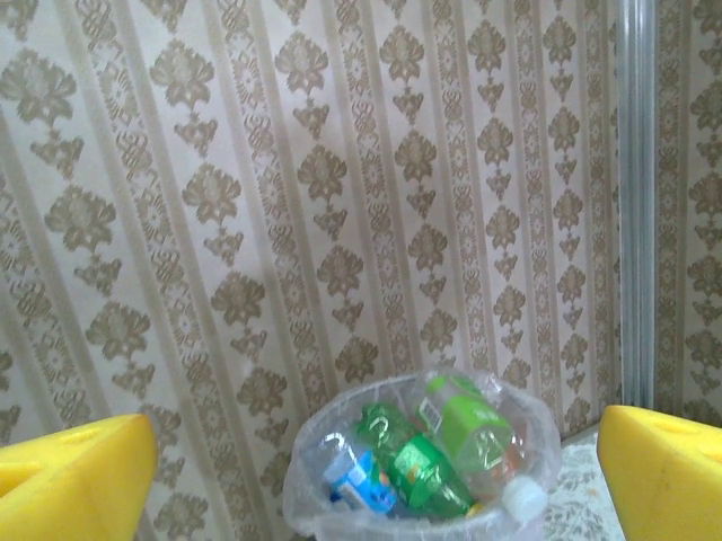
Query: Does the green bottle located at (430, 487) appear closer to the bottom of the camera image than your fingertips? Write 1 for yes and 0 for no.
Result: 1
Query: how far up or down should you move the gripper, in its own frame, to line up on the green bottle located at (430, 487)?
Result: down by 275mm
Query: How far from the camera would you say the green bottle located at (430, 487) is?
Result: about 393mm
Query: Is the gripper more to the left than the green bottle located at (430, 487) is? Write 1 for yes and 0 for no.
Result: 1
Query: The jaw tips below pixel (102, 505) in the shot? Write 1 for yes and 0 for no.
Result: 0
